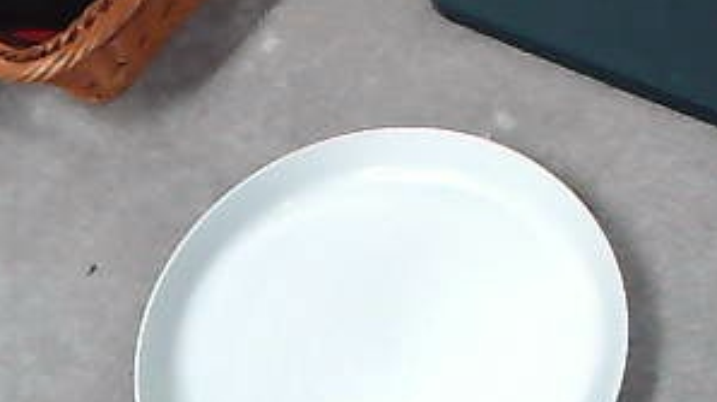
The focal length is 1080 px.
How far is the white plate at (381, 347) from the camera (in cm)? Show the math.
Physical size ≈ 18.3 cm
Opposite edges: (135, 355), (626, 355)
Apparent size = 626 − 135 = 491 px
Distance = focal length × physical size / apparent size = 1080 × 18.3 / 491 = 40.3 cm
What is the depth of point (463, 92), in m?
0.460
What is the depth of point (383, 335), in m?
0.412
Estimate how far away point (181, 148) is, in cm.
49.4
